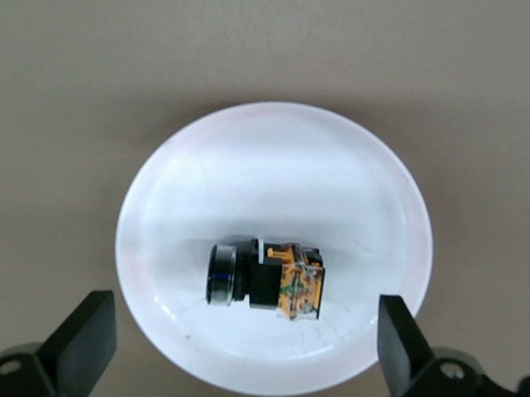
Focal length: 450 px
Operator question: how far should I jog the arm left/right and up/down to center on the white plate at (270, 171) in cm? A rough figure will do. 1 cm right, 3 cm up
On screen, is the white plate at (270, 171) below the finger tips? no
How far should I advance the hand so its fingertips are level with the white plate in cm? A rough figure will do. 11 cm
